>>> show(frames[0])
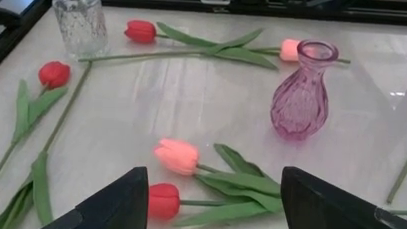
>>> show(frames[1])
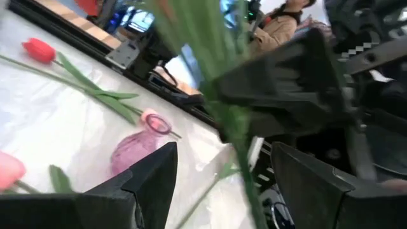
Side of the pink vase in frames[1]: left.
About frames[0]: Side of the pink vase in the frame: right.
